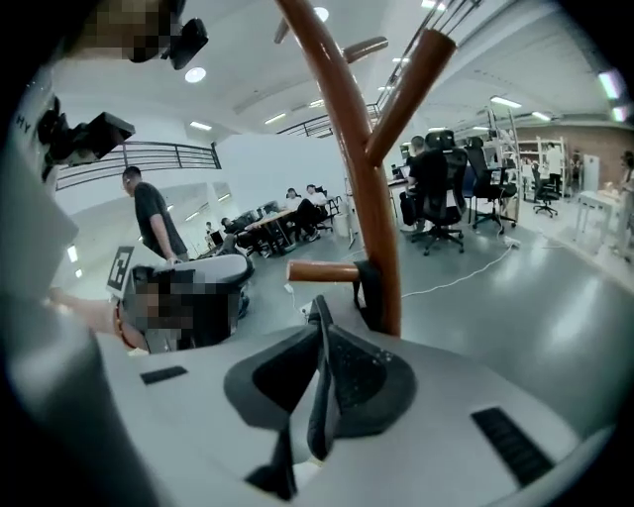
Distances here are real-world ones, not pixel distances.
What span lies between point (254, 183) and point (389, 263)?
506.6 centimetres

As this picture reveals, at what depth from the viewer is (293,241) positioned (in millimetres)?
3408

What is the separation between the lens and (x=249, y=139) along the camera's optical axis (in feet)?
12.594

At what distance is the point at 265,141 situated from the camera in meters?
3.822

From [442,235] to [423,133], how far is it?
3.379 metres

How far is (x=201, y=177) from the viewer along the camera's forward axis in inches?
135.76

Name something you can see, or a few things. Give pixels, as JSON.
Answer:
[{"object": "thin dark strap", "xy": [370, 290]}, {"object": "short wooden peg", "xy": [322, 270]}]

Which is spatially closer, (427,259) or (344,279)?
(344,279)

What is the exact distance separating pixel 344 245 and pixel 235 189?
4.170m

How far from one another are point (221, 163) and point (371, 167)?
602.2cm

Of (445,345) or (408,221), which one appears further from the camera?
(408,221)

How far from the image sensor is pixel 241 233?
3.048 meters

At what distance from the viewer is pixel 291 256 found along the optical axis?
2711mm

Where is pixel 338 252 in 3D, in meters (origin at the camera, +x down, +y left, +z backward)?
(0.023, -0.297, -2.299)

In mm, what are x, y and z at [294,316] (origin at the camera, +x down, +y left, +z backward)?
(631, 234, -1351)

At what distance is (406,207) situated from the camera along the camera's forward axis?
2.007 metres

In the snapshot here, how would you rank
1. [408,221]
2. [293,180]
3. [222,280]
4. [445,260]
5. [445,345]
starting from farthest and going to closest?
[293,180] → [408,221] → [445,260] → [445,345] → [222,280]

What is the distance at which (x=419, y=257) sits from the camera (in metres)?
1.441
